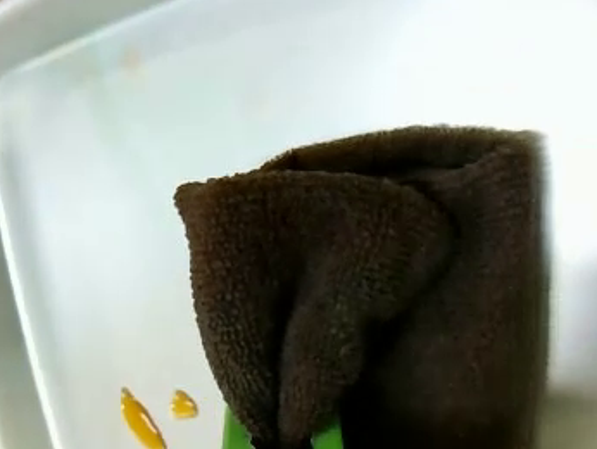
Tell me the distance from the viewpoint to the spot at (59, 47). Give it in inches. 8.1
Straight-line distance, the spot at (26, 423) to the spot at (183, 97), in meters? 0.171
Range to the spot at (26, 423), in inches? 10.1
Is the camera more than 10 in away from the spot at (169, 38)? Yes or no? No
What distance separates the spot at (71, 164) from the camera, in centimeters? 21.7
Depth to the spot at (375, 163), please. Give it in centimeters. 13.8
